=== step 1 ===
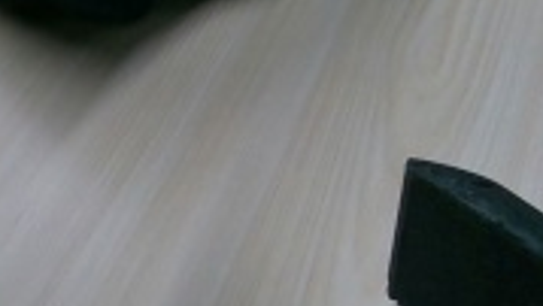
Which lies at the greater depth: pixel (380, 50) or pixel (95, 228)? Pixel (380, 50).
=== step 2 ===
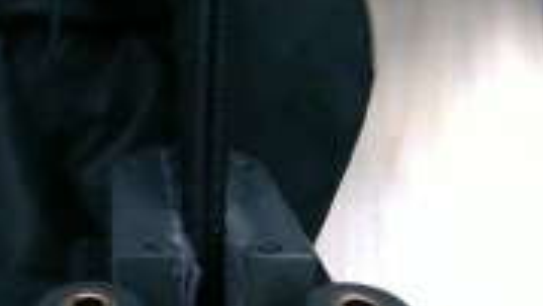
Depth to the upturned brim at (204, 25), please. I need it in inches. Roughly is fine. About 3 in.
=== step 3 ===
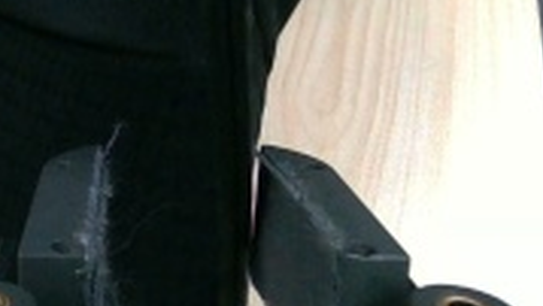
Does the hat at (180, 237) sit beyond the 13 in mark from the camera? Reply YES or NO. NO.
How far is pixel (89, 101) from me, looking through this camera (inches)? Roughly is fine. About 6 in.
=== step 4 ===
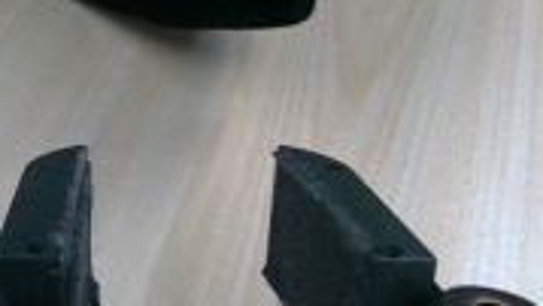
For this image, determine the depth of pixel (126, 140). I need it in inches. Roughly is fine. About 8 in.
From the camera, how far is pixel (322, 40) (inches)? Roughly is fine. About 9 in.
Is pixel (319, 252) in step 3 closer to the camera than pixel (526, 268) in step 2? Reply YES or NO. YES.
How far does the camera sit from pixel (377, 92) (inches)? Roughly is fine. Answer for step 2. About 11 in.
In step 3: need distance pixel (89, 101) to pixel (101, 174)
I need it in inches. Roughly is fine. About 2 in.
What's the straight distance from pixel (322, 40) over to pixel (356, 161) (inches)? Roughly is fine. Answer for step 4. About 2 in.
